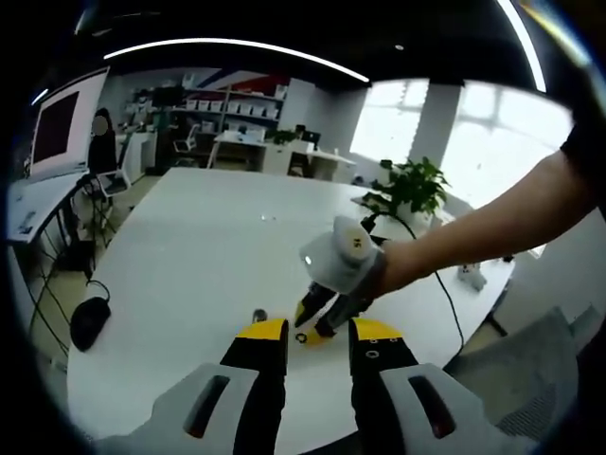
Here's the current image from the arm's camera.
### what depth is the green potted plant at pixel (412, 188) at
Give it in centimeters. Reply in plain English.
Maybe 89.1 centimetres.

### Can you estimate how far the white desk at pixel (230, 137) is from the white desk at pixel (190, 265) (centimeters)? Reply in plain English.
Just about 288.5 centimetres.

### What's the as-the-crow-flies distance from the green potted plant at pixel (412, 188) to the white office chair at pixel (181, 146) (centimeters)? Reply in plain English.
The distance is about 424.0 centimetres.

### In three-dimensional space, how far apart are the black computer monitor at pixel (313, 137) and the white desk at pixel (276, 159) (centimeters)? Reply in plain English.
About 106.0 centimetres.

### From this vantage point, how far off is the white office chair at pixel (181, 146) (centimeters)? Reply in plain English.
317.1 centimetres from the camera.

